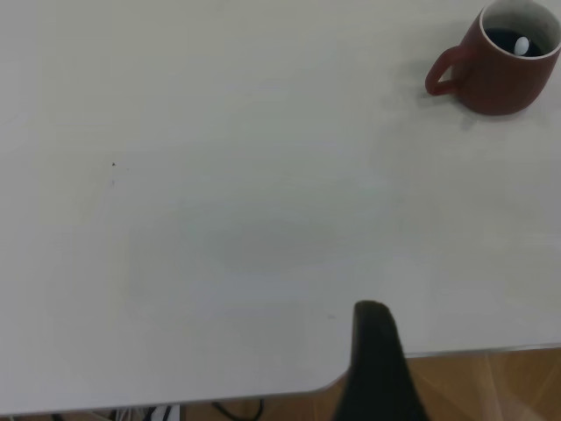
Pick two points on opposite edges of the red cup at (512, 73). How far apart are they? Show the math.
True size ≈ 10.0 cm
Opposite edges: (467, 31), (538, 97)
Apparent size = √((538 − 467)² + (97 − 31)²) = 97 px
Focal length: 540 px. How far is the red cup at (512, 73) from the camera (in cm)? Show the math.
Depth = focal length × true size / apparent size = 540 × 10.0 / 97 = 55.7 cm
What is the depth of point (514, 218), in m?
0.521
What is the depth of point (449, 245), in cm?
50.8
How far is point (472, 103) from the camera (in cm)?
57.2
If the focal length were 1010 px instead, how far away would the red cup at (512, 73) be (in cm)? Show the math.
Depth = focal length × true size / apparent size = 1010 × 10.0 / 97 = 104.1 cm
